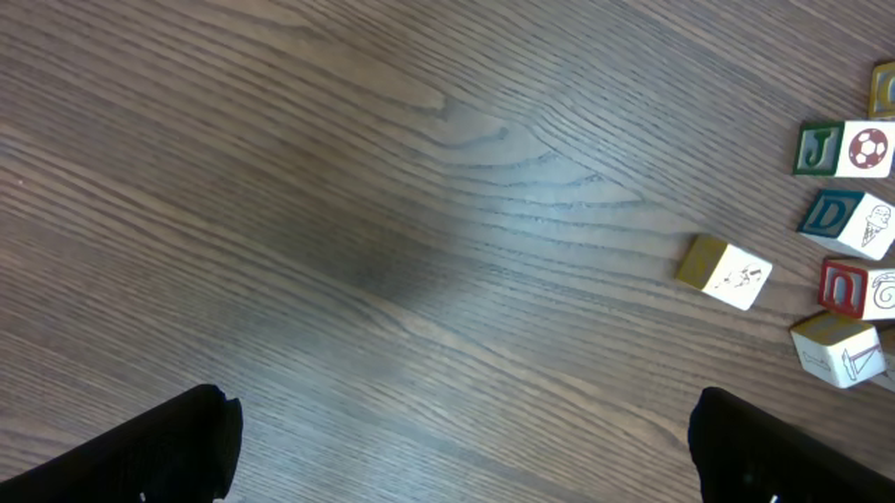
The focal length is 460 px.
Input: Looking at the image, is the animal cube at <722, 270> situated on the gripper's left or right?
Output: The animal cube at <722, 270>? right.
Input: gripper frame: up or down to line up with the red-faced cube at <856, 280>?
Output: Move the gripper down.
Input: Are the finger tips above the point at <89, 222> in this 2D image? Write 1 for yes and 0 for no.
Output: 0.
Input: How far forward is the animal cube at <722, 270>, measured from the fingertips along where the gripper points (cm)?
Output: 15.0 centimeters forward.
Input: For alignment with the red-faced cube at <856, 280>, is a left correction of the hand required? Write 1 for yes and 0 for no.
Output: 0
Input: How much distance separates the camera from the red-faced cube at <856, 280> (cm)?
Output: About 26.5 centimeters from the camera.
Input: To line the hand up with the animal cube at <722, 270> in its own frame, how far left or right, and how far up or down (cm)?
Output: Go 15.2 centimeters right and 4.7 centimeters down.
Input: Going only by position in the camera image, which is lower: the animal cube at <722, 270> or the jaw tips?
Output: In the camera image, the jaw tips appear lower than the animal cube at <722, 270>.
